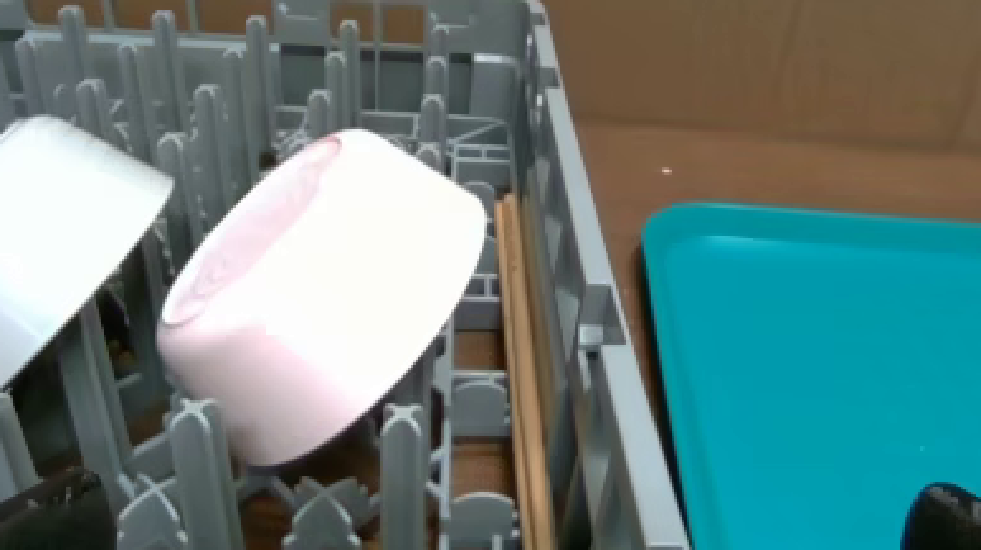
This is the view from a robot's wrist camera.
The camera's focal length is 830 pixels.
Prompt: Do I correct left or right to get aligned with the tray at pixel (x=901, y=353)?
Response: right

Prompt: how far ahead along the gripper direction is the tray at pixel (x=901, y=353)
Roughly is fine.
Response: 255 millimeters

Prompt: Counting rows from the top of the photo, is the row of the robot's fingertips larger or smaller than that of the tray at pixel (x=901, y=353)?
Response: larger

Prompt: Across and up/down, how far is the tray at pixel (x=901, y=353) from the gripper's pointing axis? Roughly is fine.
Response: 187 millimeters right; 156 millimeters down

